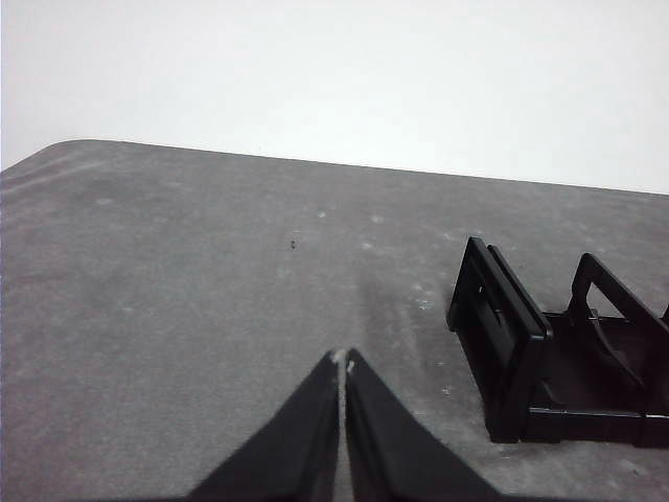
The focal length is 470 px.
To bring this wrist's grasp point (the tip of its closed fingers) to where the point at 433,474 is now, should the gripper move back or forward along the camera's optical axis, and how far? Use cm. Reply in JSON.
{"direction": "back", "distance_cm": 5.2}

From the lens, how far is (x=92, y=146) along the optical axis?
67.1 centimetres

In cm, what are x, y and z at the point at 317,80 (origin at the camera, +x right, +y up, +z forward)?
(-3.5, 23.9, 66.2)

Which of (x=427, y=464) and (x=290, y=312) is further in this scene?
(x=290, y=312)

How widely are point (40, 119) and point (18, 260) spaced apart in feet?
1.257

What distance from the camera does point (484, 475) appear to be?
0.260m

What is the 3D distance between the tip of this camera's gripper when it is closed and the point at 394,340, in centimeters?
23.8

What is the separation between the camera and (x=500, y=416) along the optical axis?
27.7cm

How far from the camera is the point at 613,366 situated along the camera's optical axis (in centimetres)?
32.9

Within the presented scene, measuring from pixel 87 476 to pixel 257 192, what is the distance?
0.396m

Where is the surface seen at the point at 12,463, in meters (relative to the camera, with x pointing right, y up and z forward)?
(-0.165, -0.106, 0.236)

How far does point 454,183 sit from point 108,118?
1.663ft

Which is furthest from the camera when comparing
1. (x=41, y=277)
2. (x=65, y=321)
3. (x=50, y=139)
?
(x=50, y=139)

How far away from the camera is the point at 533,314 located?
0.868 feet

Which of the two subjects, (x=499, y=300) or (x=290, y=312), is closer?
(x=499, y=300)

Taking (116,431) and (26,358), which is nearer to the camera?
(116,431)

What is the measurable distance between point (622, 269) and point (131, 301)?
1.567ft

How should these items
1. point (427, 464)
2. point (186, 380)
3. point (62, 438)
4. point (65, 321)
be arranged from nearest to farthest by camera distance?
point (427, 464), point (62, 438), point (186, 380), point (65, 321)

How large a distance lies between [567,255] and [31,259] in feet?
1.703

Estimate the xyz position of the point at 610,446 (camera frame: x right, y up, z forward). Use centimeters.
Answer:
(16.2, -11.8, 28.7)

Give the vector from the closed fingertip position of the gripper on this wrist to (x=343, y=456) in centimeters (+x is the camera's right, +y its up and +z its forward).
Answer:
(0.0, -8.3, 13.7)

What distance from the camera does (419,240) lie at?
514mm

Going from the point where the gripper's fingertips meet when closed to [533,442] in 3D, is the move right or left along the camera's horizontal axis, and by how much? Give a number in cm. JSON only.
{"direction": "right", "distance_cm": 11.2}

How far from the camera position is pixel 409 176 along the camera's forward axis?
700 millimetres

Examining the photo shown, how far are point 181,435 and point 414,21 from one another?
0.575m

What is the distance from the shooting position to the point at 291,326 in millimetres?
356

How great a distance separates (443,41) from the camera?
63.9cm
